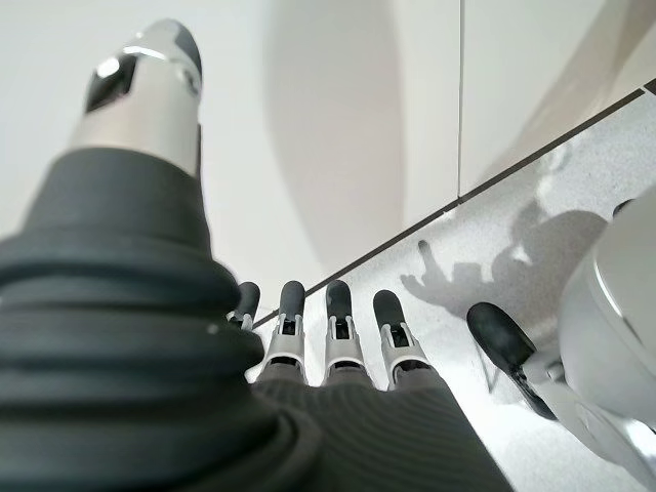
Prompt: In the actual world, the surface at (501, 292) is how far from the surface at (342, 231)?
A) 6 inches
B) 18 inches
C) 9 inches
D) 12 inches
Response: D

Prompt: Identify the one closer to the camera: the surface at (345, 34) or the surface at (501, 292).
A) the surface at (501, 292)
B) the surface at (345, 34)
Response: B

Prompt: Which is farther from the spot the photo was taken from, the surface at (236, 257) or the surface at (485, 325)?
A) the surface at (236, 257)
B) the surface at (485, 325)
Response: B

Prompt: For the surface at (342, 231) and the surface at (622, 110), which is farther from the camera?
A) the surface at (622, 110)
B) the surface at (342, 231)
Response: A

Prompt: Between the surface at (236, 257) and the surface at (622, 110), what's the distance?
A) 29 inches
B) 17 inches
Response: A

